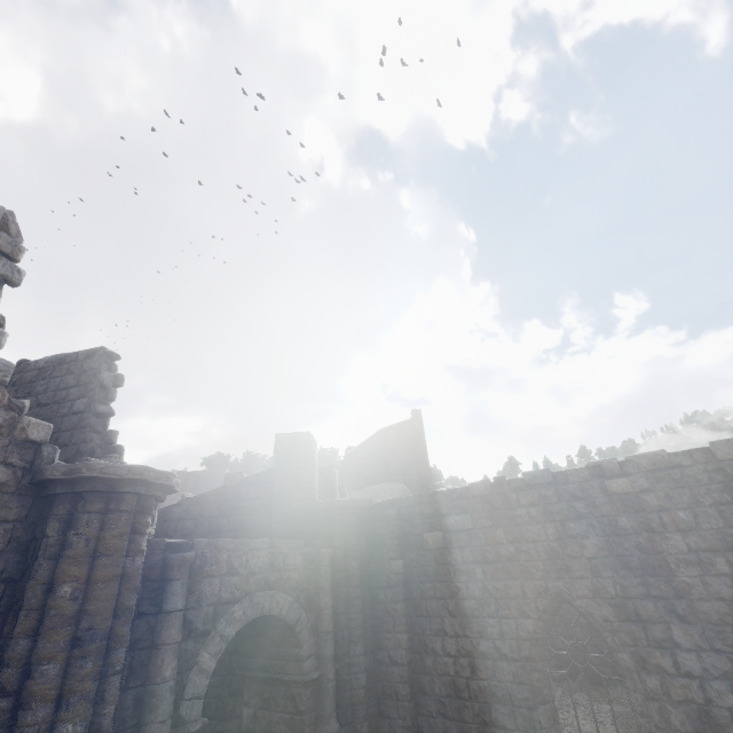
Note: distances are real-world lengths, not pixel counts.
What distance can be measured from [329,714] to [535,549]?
6396 millimetres

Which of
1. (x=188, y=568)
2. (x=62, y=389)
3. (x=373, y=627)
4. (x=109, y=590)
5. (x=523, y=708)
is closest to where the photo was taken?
(x=109, y=590)

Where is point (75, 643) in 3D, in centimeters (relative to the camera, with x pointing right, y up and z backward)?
(-427, -405, -536)

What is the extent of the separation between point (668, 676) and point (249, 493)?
1157 centimetres

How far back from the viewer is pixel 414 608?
10422 mm

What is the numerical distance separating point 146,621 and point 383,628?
6596 millimetres

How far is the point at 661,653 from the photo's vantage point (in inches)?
287

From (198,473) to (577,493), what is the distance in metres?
44.7

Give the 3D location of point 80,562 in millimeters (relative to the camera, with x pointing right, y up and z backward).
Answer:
(-4462, -3067, -5723)

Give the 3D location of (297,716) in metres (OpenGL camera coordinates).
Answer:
(-1.62, -8.18, -8.57)

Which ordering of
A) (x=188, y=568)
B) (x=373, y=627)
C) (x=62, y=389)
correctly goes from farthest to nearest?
(x=373, y=627) > (x=62, y=389) > (x=188, y=568)

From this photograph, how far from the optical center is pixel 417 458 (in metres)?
45.8

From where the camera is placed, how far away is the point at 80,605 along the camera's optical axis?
18.3 feet

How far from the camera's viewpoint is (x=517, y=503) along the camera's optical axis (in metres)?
9.78

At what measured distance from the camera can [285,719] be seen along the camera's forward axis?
28.5 ft

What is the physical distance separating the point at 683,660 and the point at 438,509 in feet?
18.9

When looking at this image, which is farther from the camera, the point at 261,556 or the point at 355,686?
the point at 355,686

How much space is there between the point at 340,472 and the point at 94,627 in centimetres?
4031

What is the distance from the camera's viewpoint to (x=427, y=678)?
959 centimetres

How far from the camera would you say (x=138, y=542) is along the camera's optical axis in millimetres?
6445

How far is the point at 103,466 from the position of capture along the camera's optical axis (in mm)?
6156

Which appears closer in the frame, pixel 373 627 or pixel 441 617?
pixel 441 617

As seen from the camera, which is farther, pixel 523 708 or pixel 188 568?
pixel 523 708
